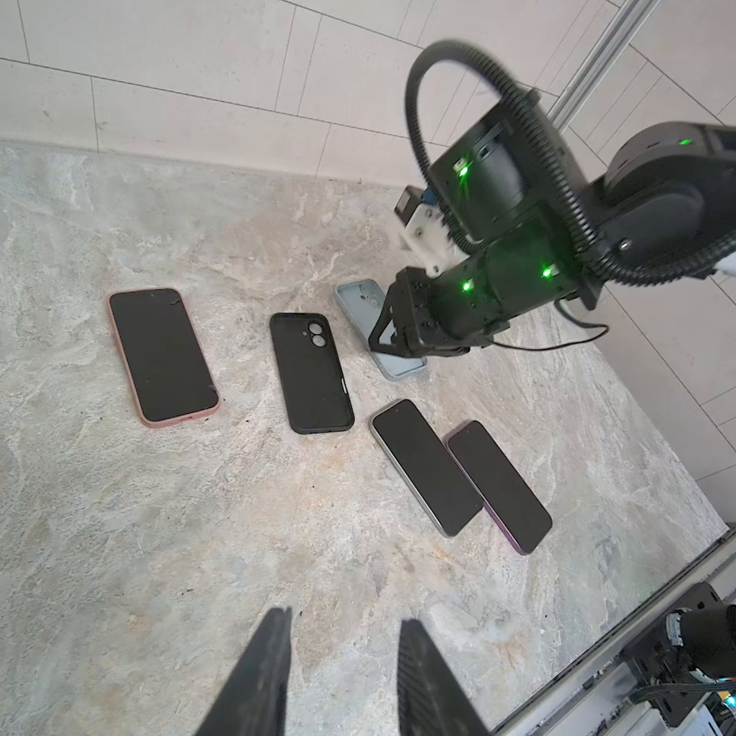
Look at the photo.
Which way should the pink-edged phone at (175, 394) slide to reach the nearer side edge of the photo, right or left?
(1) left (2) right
(1)
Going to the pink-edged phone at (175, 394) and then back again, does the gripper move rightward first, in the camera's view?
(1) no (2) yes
(1)
